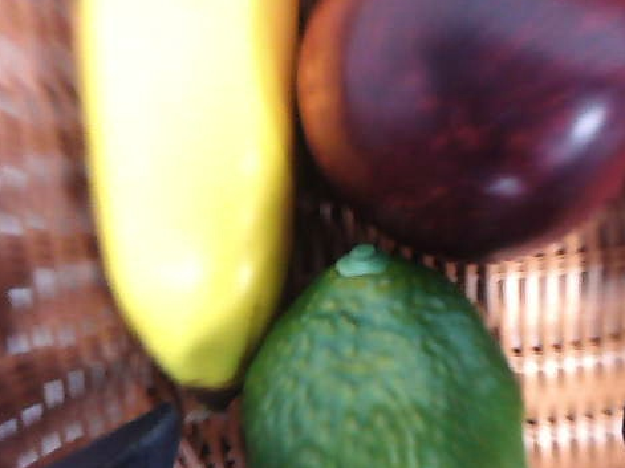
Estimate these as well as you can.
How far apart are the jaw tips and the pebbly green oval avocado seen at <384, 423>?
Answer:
Around 2.0 centimeters.
